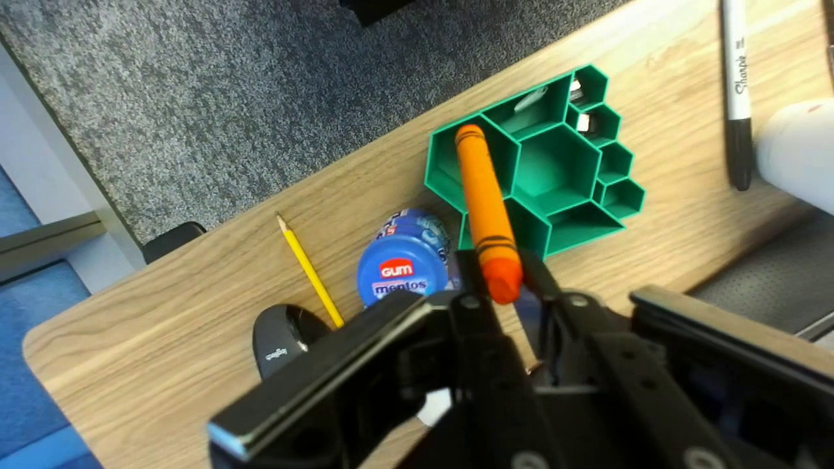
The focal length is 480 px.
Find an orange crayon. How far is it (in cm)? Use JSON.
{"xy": [493, 238], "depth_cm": 16.5}
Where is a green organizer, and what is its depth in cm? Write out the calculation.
Location: (571, 193)
Edge pixels: (504, 99), (560, 252)
Size in the image = √((560 - 504)² + (252 - 99)²) = 163 px
Actual size ≈ 11.2 cm
Depth = focal length · actual size / size in the image = 480 · 11.2 / 163 = 33.0 cm
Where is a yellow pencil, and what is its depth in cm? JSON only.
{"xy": [285, 228], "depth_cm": 39.8}
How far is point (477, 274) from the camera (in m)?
0.147
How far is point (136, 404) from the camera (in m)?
0.474
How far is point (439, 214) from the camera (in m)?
0.385
